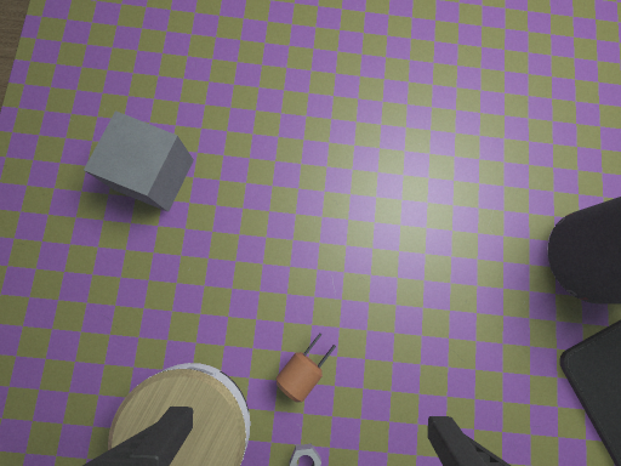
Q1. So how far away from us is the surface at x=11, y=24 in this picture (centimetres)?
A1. Estimated at 101.9 cm.

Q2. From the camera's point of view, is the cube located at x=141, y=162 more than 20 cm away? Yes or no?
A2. yes

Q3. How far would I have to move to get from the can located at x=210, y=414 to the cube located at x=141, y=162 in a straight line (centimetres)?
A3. Close to 16.9 cm.

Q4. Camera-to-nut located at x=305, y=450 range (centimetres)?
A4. I'd say 26.8 cm.

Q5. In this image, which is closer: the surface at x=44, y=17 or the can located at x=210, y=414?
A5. It looks like the can located at x=210, y=414 is nearer.

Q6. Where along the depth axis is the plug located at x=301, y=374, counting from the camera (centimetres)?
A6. Close to 26.0 cm.

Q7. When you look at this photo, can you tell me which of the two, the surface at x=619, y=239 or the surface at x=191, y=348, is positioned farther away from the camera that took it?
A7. The surface at x=191, y=348 is deeper.

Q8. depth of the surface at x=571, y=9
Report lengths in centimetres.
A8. Estimated at 35.4 cm.

